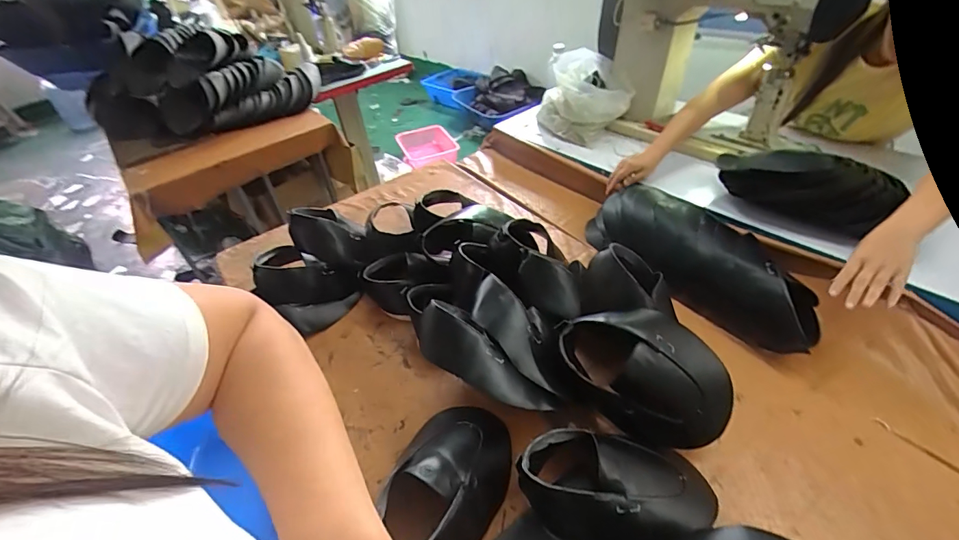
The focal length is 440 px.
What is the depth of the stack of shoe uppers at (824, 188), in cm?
87.1
